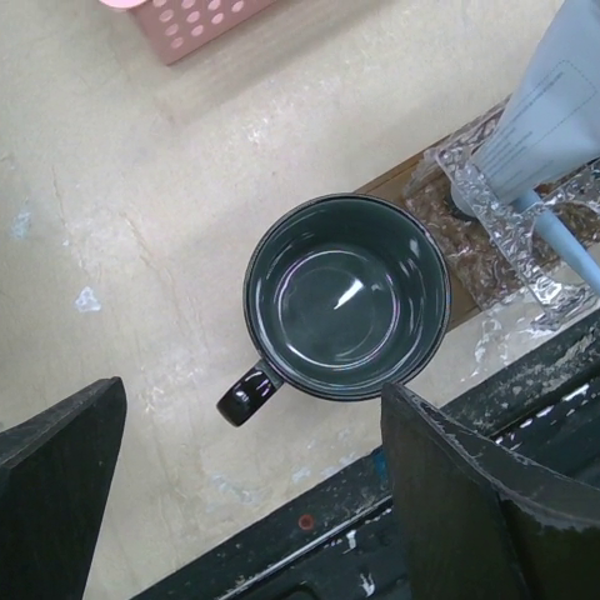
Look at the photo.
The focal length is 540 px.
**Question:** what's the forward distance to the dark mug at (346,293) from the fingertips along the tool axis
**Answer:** 13.3 centimeters

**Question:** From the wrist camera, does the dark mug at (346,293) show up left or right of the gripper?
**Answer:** right

